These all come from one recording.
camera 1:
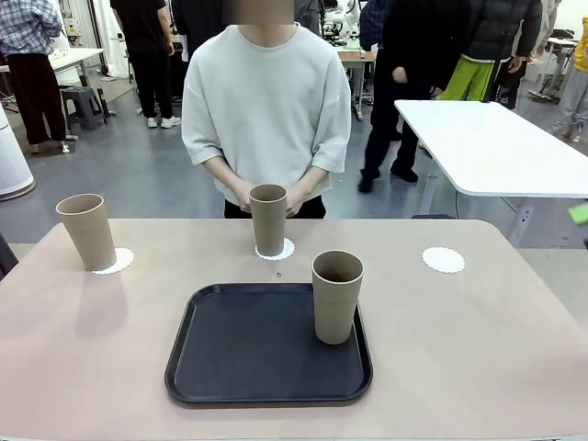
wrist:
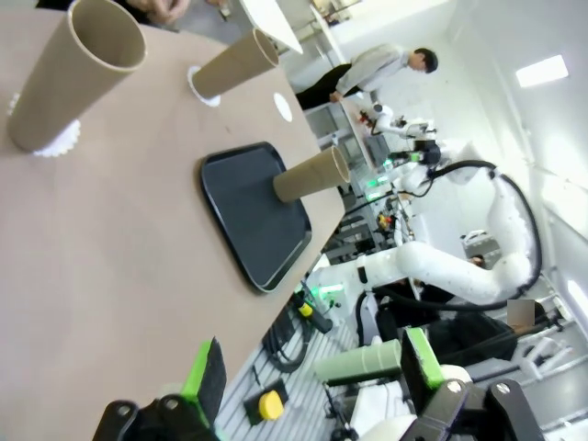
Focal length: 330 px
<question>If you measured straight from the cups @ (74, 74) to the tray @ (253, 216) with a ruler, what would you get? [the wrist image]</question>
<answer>That's roughly 18 in.</answer>
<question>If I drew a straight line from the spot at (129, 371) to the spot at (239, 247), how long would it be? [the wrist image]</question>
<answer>About 12 in apart.</answer>
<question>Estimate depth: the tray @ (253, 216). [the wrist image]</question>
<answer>25 in, roughly.</answer>
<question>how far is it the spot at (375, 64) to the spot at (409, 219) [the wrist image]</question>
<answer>I get 52 in.</answer>
